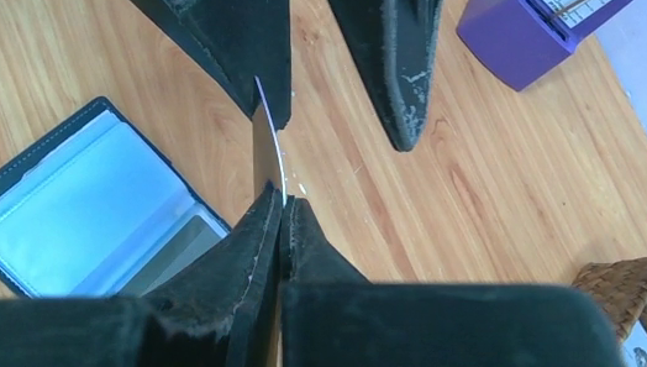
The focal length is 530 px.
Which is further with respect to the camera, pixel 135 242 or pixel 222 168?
pixel 222 168

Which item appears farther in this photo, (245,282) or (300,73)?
(300,73)

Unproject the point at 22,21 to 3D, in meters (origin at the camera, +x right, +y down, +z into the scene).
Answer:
(-0.172, -0.092, 0.289)

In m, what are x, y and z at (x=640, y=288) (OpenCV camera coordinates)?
(0.244, 0.080, 0.422)

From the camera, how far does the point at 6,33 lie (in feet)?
0.925

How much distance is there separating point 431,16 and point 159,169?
0.659ft

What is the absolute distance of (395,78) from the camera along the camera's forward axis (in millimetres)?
136

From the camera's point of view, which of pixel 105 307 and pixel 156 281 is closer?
pixel 105 307

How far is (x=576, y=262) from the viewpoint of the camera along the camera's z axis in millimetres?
502

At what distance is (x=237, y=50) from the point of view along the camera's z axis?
17.2 centimetres

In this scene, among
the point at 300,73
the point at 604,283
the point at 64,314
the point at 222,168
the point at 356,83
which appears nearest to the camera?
the point at 64,314

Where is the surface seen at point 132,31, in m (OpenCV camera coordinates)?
(-0.120, -0.096, 0.323)

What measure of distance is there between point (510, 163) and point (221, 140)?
0.925ft

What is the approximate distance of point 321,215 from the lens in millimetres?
364

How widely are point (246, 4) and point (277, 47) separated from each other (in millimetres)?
20

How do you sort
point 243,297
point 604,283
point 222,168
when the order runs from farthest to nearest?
point 604,283
point 222,168
point 243,297

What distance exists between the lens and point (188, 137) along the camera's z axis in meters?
0.326

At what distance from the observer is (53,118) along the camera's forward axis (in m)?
0.285

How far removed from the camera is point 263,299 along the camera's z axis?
8.7 centimetres

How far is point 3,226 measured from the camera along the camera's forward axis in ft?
0.825

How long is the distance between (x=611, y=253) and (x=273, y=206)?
503 mm

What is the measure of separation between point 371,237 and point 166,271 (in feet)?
0.496

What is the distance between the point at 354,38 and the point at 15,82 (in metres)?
0.234
